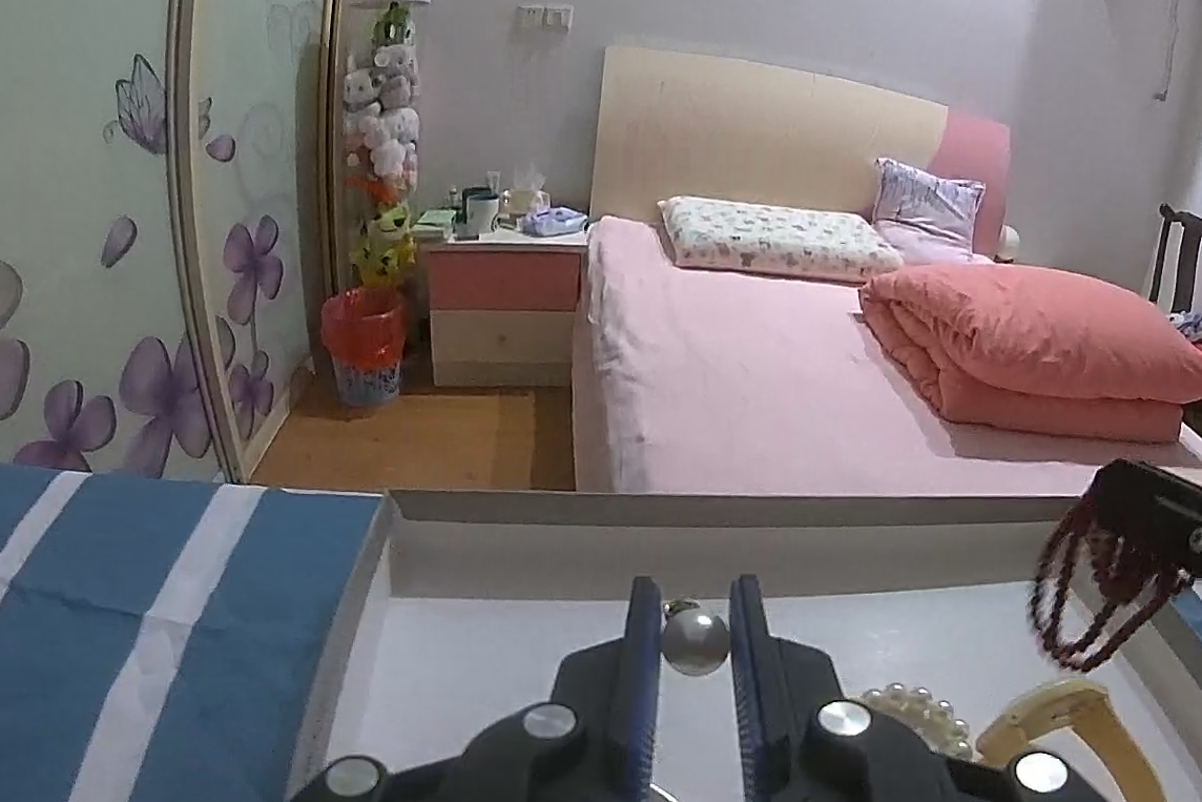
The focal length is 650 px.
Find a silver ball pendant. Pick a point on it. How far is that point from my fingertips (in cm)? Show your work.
Where the fingertips would meet: at (695, 608), depth ~ 13.1 cm
Silver ball pendant: at (695, 643), depth ~ 11.4 cm
Forward = object depth - fingertip depth = 11.4 - 13.1 = -1.7 cm
Right of the fingertips ~ 0.0 cm
Down from the fingertips ~ 0.2 cm
Distance = sqrt(forward**2 + right**2 + down**2) = sqrt((-1.7)**2 + 0.0**2 + 0.2**2) = 1.7 cm
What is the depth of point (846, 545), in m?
0.269
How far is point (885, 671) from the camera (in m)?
0.228
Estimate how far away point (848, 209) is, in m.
2.037
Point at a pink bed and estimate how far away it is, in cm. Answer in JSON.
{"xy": [805, 383], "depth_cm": 116.4}
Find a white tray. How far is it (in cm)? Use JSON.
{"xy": [476, 506], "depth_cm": 23.8}
